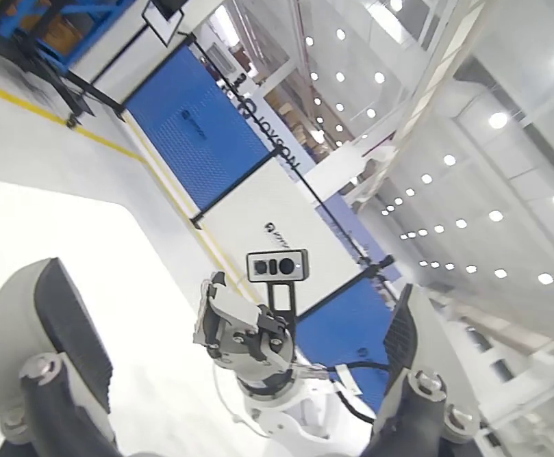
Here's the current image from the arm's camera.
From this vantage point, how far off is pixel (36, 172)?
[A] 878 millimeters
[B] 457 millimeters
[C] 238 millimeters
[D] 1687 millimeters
D

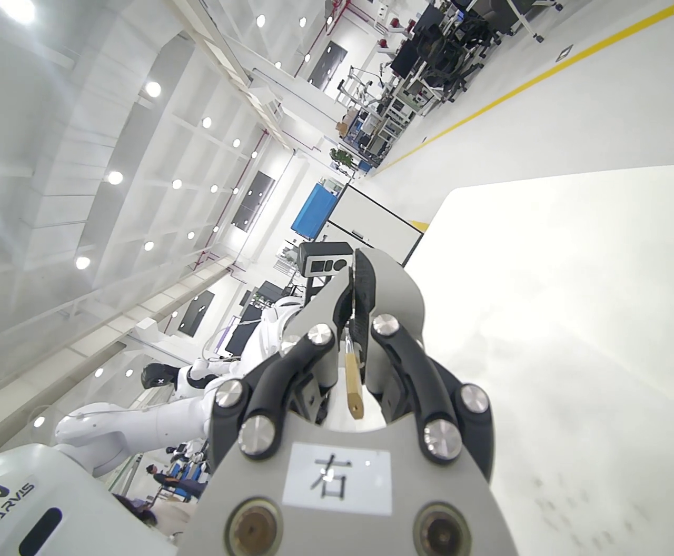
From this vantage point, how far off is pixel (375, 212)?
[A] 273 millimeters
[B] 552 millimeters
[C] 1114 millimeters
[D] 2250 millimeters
D

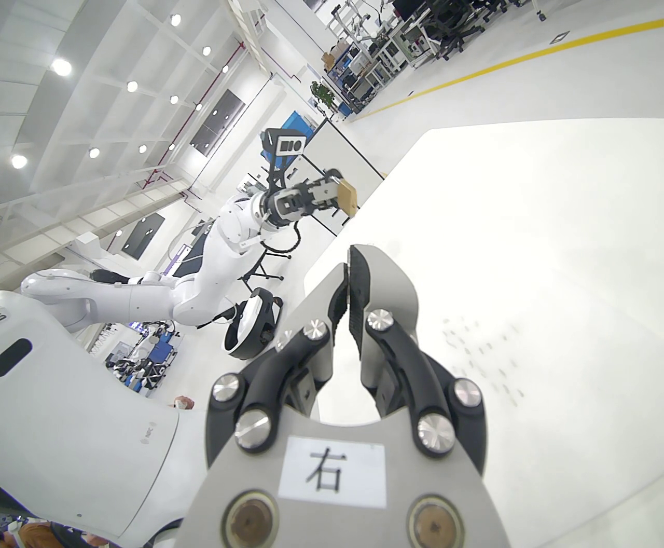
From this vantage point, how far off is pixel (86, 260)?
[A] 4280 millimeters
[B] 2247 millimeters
A

